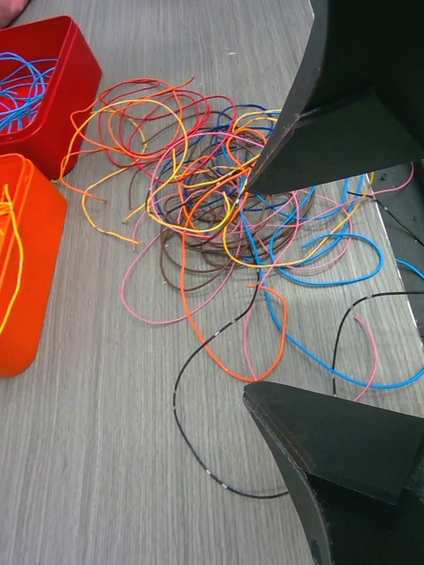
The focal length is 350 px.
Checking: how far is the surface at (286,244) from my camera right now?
About 0.270 metres
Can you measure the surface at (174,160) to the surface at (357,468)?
About 0.285 metres
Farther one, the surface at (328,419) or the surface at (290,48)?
The surface at (290,48)
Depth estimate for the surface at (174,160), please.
About 0.311 metres
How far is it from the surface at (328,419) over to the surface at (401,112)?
About 0.090 metres
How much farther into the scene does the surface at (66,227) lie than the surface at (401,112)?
About 0.248 metres
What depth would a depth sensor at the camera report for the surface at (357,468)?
About 0.081 metres
